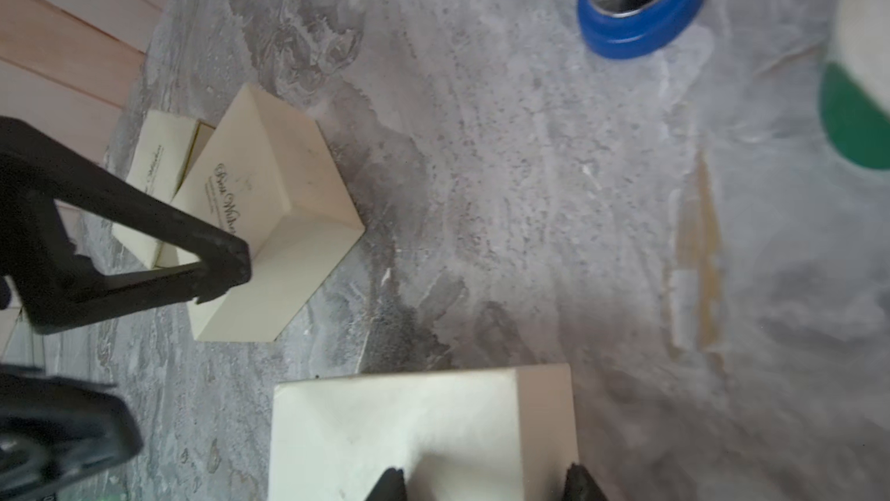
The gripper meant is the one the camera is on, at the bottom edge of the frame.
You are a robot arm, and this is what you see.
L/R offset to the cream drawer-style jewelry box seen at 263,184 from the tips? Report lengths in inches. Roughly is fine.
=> 4 to the left
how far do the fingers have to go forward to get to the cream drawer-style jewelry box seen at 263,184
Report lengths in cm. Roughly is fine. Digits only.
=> 9
